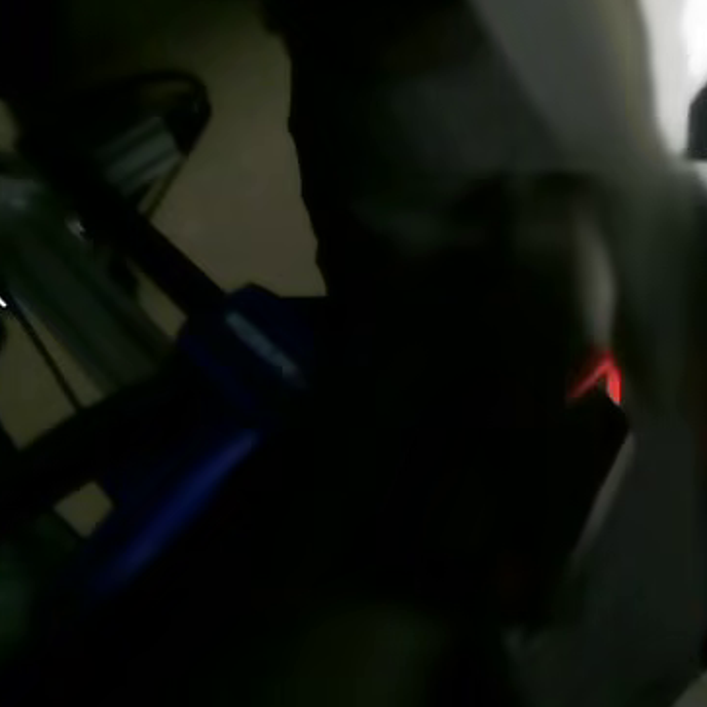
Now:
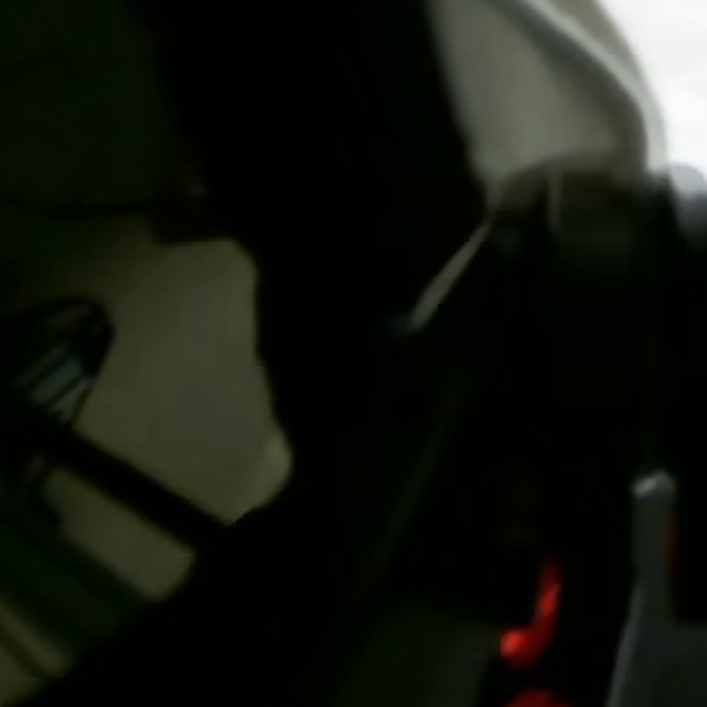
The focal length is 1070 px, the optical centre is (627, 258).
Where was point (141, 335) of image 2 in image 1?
[234, 123]
